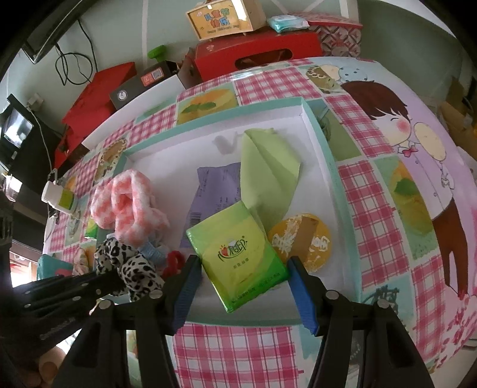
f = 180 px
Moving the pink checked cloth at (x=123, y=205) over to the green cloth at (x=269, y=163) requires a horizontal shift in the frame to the right.
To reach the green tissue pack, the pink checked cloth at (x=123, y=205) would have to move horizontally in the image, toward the right.
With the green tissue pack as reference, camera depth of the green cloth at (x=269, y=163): farther.
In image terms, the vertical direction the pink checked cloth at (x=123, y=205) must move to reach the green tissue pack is down.
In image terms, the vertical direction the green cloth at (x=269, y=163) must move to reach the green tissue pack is down.
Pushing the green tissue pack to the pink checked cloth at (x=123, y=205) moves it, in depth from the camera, farther
